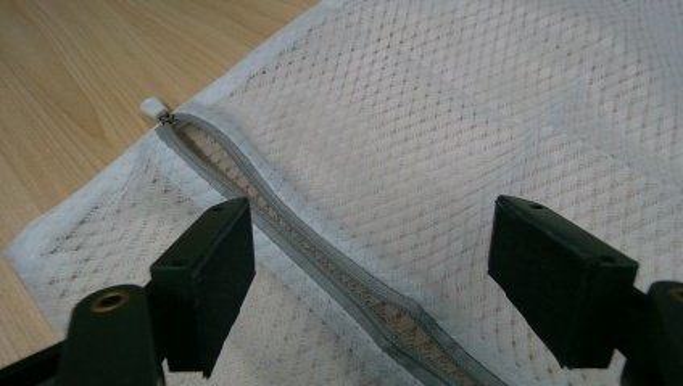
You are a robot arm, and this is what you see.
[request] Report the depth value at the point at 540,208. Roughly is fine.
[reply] 8 centimetres
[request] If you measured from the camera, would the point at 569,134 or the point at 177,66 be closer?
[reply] the point at 569,134
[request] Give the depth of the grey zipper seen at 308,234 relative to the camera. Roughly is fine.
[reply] 14 centimetres
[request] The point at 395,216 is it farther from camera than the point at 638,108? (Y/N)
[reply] N
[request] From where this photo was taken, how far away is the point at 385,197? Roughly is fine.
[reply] 15 centimetres
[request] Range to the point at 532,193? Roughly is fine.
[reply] 15 centimetres
